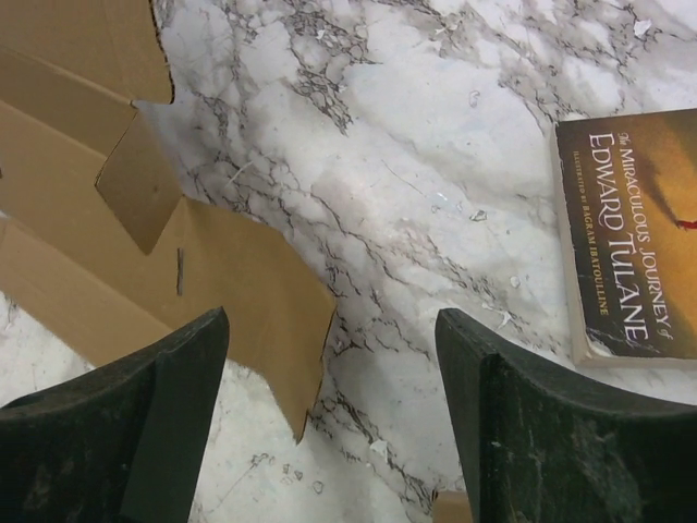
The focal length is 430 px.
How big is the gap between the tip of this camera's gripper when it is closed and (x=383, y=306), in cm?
9.0

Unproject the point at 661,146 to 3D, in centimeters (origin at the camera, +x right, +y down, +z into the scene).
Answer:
(15.5, -5.8, 21.1)

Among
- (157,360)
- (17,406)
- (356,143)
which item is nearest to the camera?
(17,406)

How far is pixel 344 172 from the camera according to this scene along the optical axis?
26.9 cm

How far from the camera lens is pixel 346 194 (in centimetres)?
26.4

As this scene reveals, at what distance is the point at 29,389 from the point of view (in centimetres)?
27.7

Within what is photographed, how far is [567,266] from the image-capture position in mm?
210

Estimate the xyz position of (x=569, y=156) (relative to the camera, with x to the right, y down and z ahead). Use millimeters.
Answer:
(113, -55, 220)

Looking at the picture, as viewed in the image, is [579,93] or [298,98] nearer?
[579,93]

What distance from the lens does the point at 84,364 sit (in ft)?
0.898

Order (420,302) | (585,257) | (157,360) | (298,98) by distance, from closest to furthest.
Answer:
(157,360) < (585,257) < (420,302) < (298,98)

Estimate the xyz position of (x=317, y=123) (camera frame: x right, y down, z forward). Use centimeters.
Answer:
(-2.2, -9.3, 28.6)

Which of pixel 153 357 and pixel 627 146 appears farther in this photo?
pixel 627 146

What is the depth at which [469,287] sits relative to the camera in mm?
227

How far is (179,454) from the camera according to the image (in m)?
0.105

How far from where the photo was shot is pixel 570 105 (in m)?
0.246

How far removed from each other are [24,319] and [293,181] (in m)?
0.214

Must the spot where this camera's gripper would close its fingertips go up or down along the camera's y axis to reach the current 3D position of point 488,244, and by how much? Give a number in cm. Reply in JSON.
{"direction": "up", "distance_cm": 2.8}

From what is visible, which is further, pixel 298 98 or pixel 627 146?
pixel 298 98

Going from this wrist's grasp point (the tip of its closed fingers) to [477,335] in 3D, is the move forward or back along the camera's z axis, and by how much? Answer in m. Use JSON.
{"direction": "back", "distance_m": 0.035}

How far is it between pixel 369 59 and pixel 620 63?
15.3cm

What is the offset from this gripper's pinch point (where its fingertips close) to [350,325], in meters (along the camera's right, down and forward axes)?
(0.007, 0.016, 0.088)

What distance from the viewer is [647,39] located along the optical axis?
247 millimetres

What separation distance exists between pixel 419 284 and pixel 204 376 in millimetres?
139

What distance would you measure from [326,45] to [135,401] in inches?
11.44

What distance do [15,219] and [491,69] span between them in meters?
0.344

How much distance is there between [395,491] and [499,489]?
12.9cm
